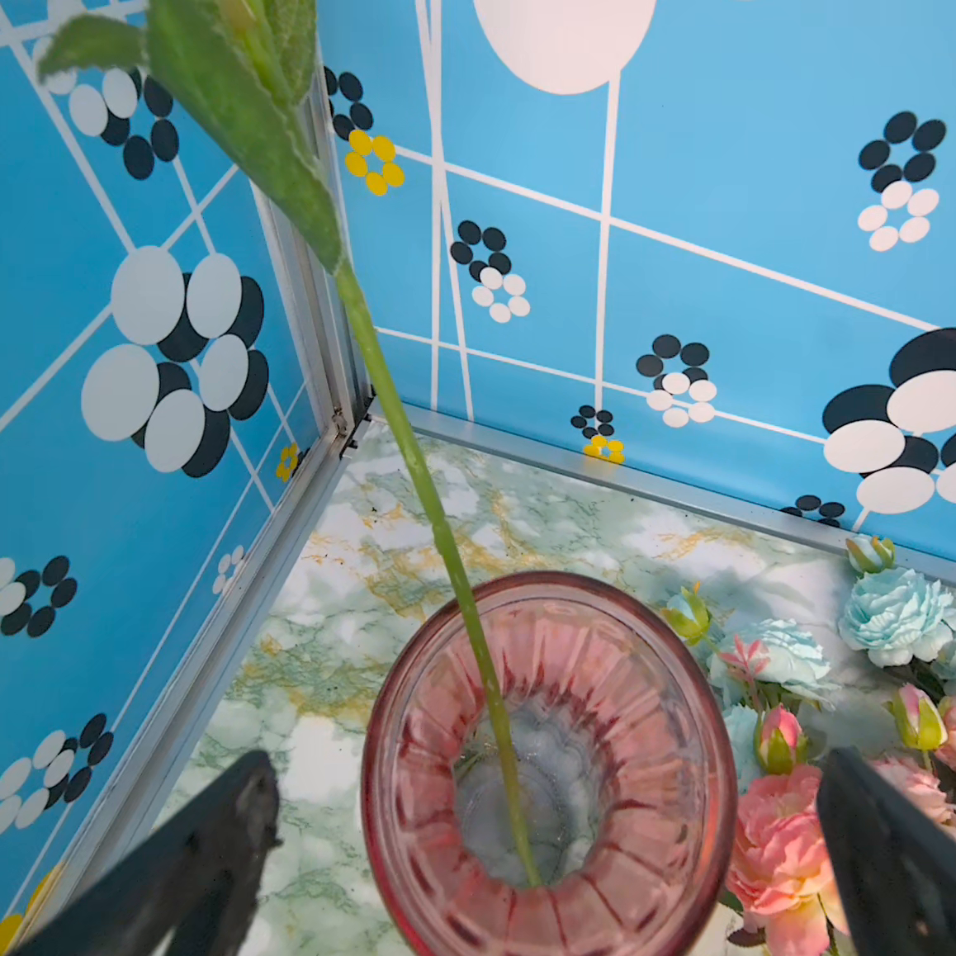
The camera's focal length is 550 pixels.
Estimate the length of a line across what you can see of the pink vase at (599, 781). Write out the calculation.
Physical span ≈ 9.8 cm
Edges: (363, 781), (735, 781)
Span in pixels = 735 − 363 = 372 px
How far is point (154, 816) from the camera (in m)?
0.320
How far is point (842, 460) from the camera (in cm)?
45.4
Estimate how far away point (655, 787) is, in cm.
16.5
